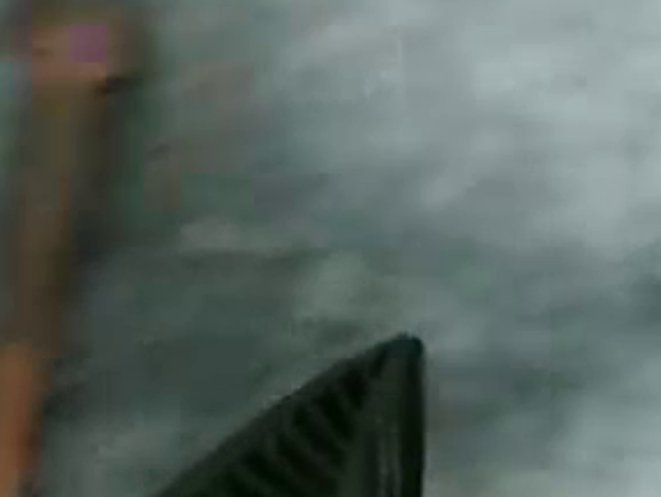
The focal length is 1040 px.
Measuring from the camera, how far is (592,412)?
13.3 cm

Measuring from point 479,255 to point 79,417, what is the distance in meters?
0.057

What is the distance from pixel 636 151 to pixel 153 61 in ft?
0.217

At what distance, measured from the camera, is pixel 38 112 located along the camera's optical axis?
0.465 ft

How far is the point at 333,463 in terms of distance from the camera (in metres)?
0.106

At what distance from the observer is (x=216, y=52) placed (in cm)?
14.4

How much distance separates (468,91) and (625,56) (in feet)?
0.070

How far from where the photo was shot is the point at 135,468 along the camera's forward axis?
0.480ft

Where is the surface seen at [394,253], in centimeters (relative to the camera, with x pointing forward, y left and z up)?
(13.9, -0.8, -0.1)

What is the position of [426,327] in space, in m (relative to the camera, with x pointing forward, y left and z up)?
(0.138, -0.013, -0.010)

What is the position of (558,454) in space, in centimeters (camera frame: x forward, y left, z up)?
(13.4, -2.9, -2.7)

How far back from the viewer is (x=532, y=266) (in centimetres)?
13.5

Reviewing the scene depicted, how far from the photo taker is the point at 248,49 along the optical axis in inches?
5.63

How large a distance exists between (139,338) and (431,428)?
0.133 ft

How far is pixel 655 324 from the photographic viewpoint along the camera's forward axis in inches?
5.18

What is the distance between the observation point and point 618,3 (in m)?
0.132

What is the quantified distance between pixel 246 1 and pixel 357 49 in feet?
0.055
